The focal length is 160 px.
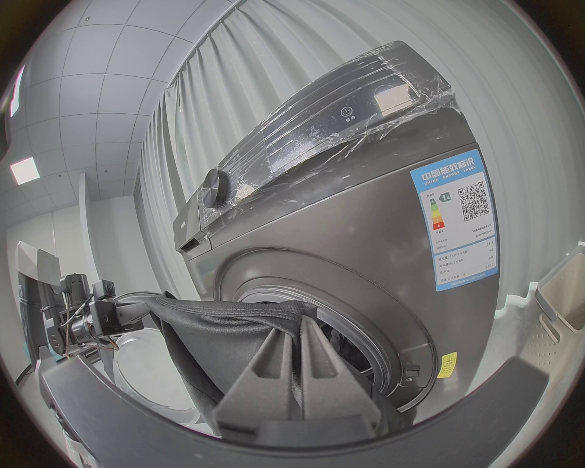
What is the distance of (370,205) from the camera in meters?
0.127

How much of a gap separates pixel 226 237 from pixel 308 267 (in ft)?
0.466

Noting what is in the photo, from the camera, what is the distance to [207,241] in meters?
0.278

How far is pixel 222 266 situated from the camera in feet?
0.919

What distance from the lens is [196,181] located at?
3.477ft

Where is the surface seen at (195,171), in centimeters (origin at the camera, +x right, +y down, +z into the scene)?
(-75.7, -48.4, 104.7)

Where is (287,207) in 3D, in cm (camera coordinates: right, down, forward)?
(-0.6, -2.9, 16.9)

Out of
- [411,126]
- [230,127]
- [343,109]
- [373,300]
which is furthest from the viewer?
[230,127]

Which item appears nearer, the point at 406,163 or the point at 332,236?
the point at 406,163

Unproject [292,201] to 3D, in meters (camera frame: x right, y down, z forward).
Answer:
(-0.001, -0.034, 0.165)

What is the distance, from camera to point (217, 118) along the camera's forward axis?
0.873 metres

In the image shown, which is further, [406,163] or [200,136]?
[200,136]

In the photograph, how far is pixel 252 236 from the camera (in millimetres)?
210

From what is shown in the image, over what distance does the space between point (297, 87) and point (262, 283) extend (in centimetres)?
87.1

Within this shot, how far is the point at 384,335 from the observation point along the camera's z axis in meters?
0.155

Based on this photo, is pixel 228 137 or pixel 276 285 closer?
pixel 276 285

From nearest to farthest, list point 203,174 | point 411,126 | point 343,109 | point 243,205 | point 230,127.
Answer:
point 411,126 → point 343,109 → point 243,205 → point 230,127 → point 203,174

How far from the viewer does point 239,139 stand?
825 millimetres

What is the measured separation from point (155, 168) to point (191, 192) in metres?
0.769

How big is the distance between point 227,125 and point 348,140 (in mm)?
1075

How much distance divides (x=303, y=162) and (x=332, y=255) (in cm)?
9.7

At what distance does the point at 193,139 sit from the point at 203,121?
16.8cm

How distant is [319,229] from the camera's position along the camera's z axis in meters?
0.159
